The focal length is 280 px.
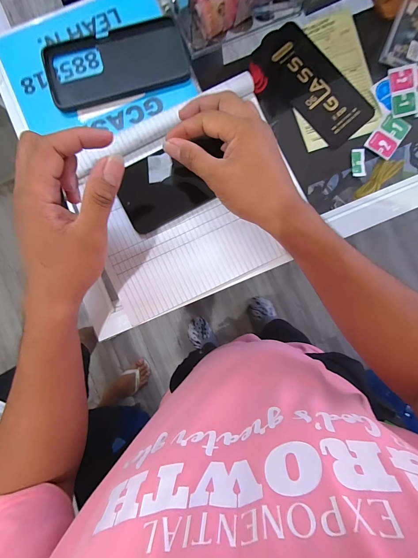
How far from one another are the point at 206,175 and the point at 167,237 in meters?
0.102

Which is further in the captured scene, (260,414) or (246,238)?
(246,238)

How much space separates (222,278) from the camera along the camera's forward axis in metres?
0.331

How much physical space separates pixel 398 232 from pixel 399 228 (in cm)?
1.9

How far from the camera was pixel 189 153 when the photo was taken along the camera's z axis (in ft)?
0.854

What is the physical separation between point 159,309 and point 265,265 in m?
0.137

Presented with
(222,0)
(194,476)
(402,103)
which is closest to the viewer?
(194,476)

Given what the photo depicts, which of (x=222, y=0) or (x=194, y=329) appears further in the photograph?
(x=194, y=329)

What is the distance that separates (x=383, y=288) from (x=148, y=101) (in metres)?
0.345

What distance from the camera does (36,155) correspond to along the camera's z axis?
206 mm

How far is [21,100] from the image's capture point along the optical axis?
346mm

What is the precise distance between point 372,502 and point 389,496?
0.010 meters

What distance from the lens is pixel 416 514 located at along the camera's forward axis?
0.470 feet

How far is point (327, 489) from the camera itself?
0.160 meters

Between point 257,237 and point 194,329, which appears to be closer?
point 257,237

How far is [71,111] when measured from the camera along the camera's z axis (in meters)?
0.346

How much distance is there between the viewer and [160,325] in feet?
4.497

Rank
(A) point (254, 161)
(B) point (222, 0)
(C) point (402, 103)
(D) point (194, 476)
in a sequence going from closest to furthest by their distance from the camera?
(D) point (194, 476) → (A) point (254, 161) → (B) point (222, 0) → (C) point (402, 103)

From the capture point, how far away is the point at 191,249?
0.333 metres

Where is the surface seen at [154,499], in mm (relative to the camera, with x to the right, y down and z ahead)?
(-37, 149, 189)

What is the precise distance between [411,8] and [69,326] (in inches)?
21.07

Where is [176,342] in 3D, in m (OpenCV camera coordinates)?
(-0.157, 0.310, 1.366)

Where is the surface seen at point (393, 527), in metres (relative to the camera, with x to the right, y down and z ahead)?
(0.093, 0.125, 0.141)
